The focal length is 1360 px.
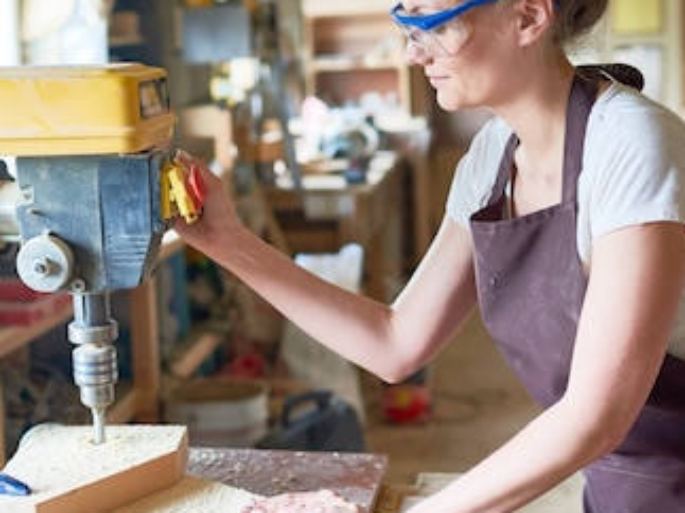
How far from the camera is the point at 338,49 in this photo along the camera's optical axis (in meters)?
8.26

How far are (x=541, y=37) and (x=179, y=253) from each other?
128 inches

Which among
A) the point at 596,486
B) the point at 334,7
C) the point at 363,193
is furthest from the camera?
the point at 334,7

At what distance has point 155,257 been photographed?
4.38ft

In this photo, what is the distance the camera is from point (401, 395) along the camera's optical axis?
5299 mm

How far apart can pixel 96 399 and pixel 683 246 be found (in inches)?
24.3

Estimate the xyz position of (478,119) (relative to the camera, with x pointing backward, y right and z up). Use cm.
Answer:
(-866, 85, 86)

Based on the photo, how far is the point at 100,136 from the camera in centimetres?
127

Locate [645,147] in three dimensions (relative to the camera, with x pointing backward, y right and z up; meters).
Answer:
(-1.44, 0.31, 0.11)

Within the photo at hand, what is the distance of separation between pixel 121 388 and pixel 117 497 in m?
2.78

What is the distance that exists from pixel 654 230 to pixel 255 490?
1.71ft

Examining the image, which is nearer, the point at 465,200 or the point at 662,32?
the point at 465,200

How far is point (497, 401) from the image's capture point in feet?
18.7

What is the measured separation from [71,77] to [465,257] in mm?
662

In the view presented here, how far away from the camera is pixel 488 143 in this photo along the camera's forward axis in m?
1.74

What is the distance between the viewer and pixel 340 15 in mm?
8107

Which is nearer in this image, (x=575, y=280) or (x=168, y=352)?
(x=575, y=280)

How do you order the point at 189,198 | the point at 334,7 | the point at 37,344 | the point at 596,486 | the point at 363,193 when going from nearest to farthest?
the point at 189,198, the point at 596,486, the point at 37,344, the point at 363,193, the point at 334,7

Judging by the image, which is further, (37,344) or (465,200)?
(37,344)

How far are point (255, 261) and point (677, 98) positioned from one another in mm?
7512

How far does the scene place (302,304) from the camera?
5.59 feet

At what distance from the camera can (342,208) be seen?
5.88 m

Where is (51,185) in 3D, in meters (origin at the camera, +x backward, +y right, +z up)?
(-1.31, -0.28, 0.07)
